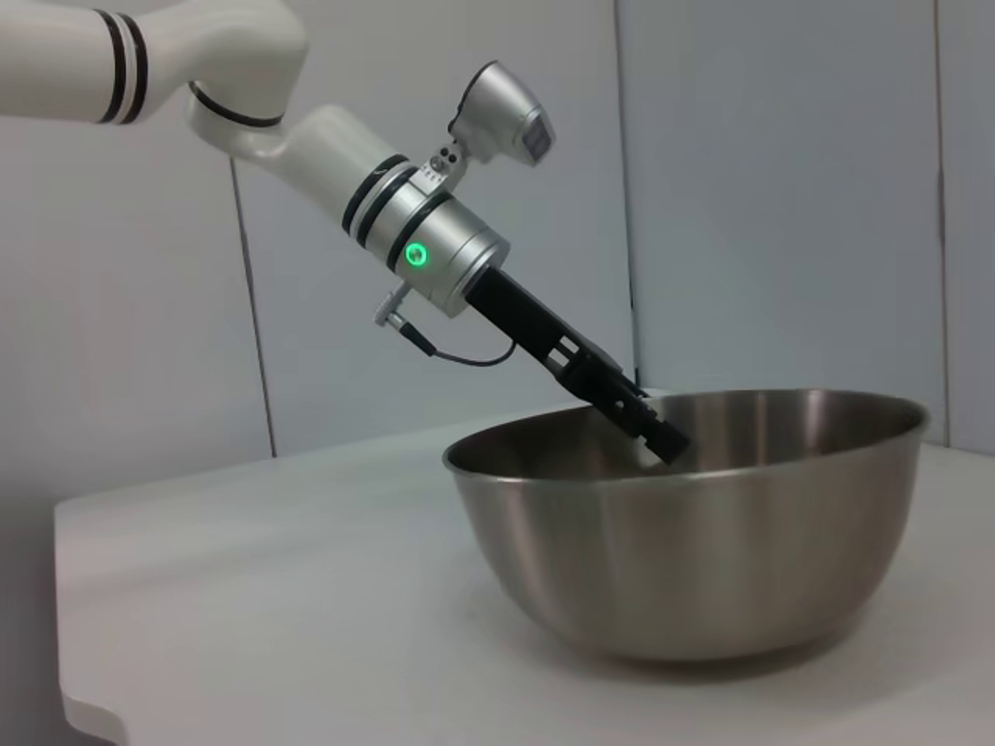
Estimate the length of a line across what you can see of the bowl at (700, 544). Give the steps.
Physical span ≈ 17.8 cm
Opposite edges: (478, 540), (906, 513)
Span in the image = √((906 - 478)² + (540 - 513)²) = 429 px
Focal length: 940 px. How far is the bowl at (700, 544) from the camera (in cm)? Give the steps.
Distance = focal length × physical span / span in the image = 940 × 17.8 / 429 = 39.0 cm
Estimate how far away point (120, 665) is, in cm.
46.7
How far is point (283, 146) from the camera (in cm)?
51.4
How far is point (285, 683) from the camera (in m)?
0.43
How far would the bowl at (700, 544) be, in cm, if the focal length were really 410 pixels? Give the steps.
Distance = focal length × physical span / span in the image = 410 × 17.8 / 429 = 17.0 cm
